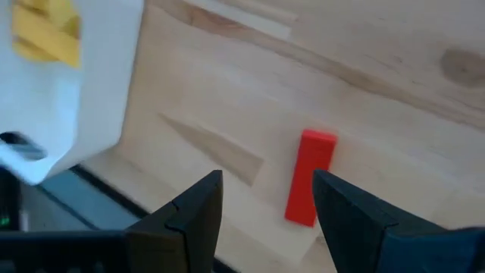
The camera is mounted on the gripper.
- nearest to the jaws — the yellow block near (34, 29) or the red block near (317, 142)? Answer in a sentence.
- If you compare the yellow block near (34, 29) and the red block near (317, 142), the one nearest the gripper jaws is the red block.
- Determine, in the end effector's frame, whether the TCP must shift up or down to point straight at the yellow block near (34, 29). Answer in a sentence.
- In gripper coordinates, the vertical direction toward the yellow block near (34, 29) is up.
